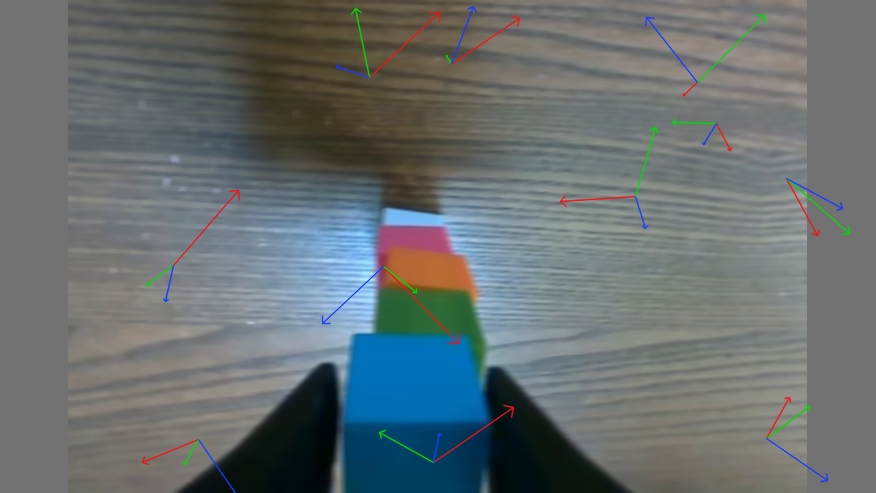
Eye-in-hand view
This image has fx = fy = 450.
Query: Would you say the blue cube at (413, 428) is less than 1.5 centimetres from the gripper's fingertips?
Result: No
